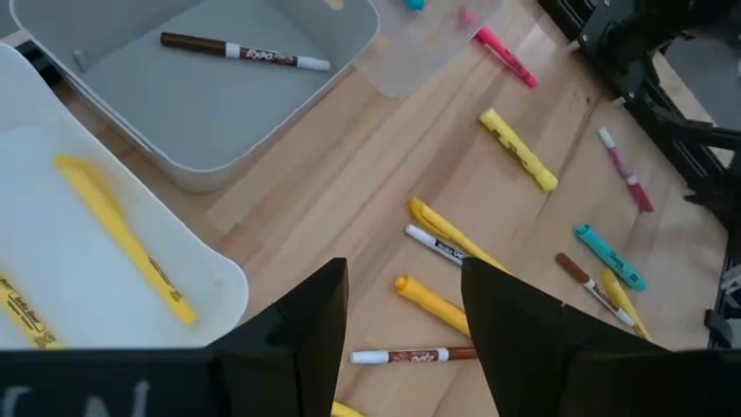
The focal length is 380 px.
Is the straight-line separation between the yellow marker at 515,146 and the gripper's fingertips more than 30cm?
Yes.
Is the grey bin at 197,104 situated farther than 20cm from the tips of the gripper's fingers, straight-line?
Yes.
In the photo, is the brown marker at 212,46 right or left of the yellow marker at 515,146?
Left.
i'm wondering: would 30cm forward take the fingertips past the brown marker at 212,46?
Yes.
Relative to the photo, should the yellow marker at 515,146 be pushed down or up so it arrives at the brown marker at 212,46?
Up.
